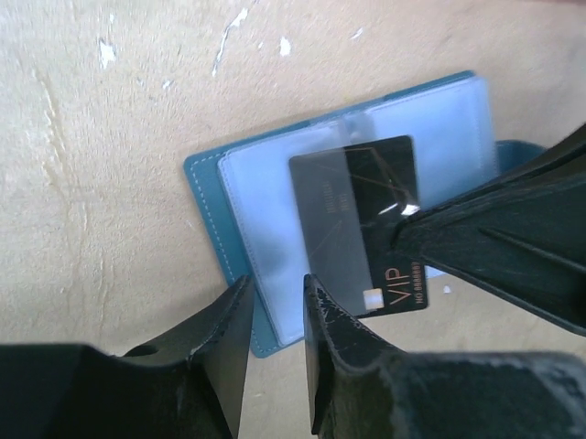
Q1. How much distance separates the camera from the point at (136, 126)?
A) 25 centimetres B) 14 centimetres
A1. B

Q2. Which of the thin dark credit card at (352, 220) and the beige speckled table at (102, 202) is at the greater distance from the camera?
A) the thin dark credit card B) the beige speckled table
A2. A

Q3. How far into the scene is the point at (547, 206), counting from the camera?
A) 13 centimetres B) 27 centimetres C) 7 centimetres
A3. A

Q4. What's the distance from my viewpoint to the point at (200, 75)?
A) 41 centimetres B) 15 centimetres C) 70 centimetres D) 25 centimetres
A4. B

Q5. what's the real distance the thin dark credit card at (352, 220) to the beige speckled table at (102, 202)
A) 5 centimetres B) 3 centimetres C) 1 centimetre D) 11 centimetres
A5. D

